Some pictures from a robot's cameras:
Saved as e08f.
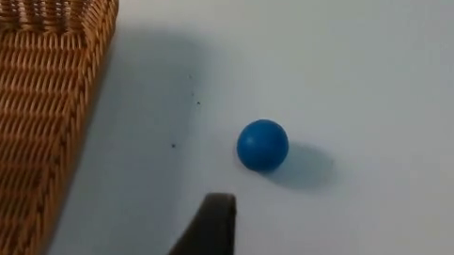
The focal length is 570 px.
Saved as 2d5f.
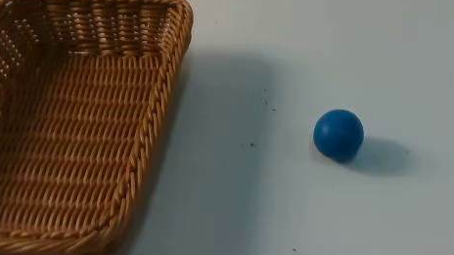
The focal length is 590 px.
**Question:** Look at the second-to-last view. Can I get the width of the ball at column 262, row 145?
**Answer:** Around 42 mm

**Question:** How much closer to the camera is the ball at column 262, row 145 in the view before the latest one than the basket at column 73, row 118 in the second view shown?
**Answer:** 85 mm

